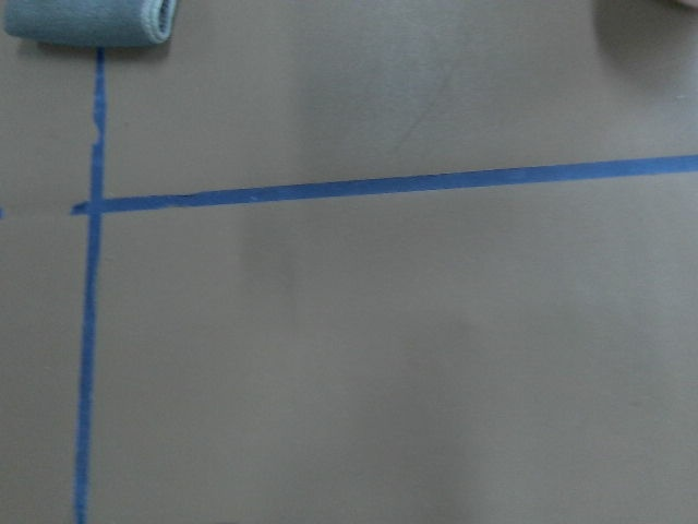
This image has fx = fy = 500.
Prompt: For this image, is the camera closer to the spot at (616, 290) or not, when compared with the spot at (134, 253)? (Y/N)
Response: Y

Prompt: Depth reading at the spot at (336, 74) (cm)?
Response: 33.8 cm

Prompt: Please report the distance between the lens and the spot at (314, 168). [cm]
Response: 33.3 cm

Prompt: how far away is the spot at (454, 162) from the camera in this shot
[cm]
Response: 31.9 cm

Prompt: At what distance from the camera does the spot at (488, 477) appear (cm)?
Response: 29.6 cm

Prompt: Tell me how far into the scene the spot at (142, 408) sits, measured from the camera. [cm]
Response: 33.3 cm

